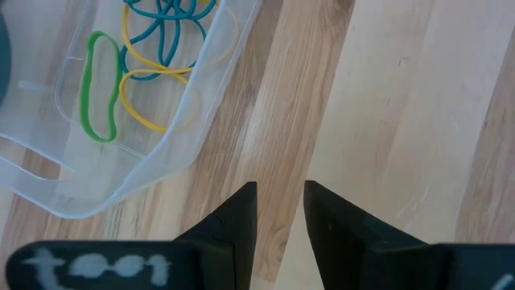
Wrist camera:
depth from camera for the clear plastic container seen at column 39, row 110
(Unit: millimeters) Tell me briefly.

Maybe 196 millimeters.

